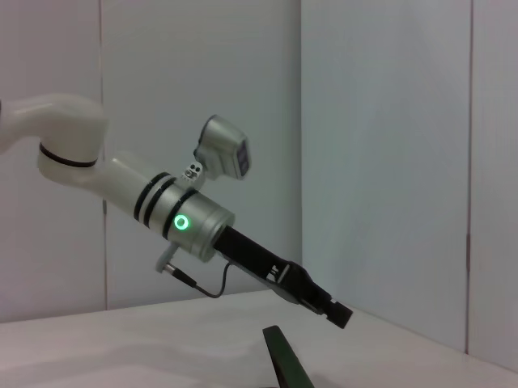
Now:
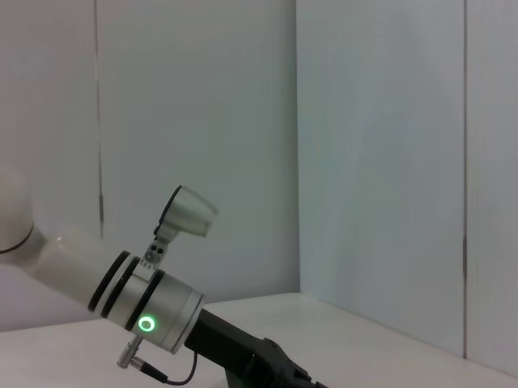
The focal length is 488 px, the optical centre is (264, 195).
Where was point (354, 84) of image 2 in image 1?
[359, 77]
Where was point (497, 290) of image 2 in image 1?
[500, 286]
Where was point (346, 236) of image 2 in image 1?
[349, 230]
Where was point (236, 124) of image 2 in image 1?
[240, 116]
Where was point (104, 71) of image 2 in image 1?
[107, 61]
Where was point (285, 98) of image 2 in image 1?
[289, 90]
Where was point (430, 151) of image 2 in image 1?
[435, 145]
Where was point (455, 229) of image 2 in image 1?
[459, 224]
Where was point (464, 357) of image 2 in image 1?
[466, 352]
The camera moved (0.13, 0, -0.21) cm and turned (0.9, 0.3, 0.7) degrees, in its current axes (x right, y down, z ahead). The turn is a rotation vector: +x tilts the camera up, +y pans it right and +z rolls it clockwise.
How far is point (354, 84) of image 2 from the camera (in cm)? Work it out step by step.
In image 1: (359, 77)
Lens distortion: small
With the camera's turn undone = (359, 77) rotated by (-0.9, -0.3, -0.7) degrees = (355, 84)
Shift in x = 355 - 354 = 1 px, too small to triangulate
Estimated depth ~ 73.8 cm
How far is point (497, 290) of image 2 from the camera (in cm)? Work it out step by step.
In image 1: (500, 286)
Lens distortion: small
With the camera's turn undone = (500, 286) rotated by (-0.9, -0.3, -0.7) degrees = (499, 291)
Shift in x = 499 - 497 = 2 px, too small to triangulate
Estimated depth ~ 54.1 cm
